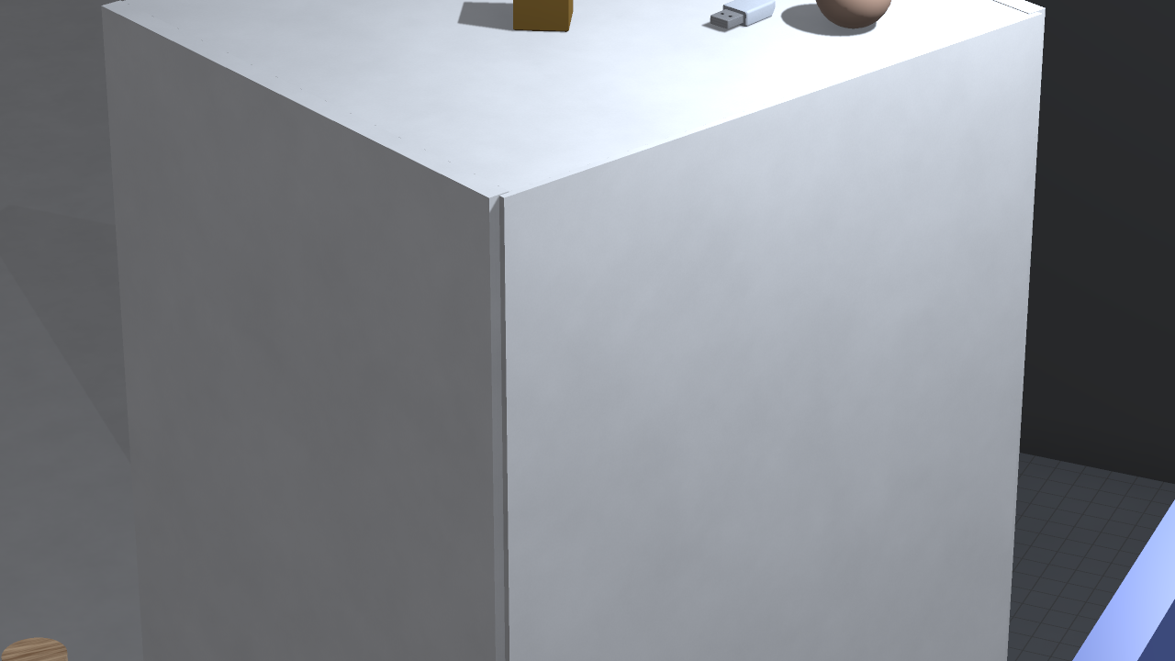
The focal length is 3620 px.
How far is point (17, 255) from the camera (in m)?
4.598
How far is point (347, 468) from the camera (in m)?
1.800
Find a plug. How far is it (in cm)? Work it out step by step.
Position in the image: (743, 13)
Endpoints: (710, 14), (771, 14)
Size in pixels = 771 - 710 = 61 px
Physical size ≈ 3.2 cm
Depth = focal length * physical size / size in pixels = 3620 * 3.2 / 61 = 189.9 cm
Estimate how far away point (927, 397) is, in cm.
188.9
